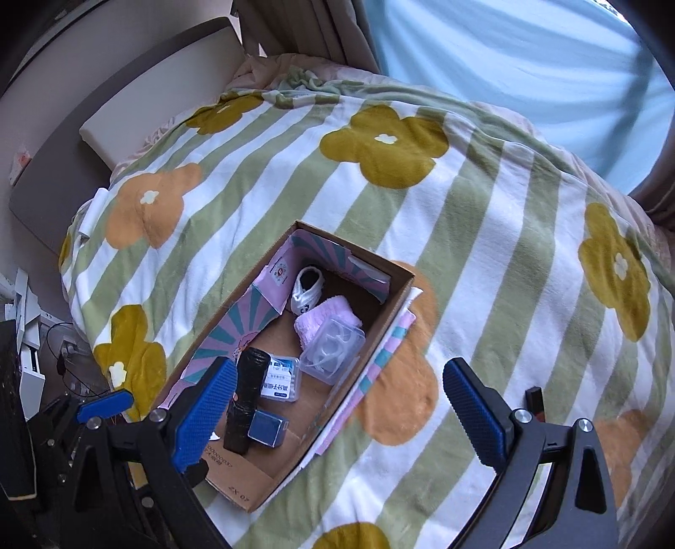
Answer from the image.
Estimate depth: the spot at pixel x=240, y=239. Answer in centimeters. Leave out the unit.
42.0

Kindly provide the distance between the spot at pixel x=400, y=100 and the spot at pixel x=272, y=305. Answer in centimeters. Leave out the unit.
56.2

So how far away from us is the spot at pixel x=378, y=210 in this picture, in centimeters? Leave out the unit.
40.2

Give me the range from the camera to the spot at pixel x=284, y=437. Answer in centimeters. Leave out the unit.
28.7

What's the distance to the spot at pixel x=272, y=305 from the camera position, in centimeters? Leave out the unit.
33.4

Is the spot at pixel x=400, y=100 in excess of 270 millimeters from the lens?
yep

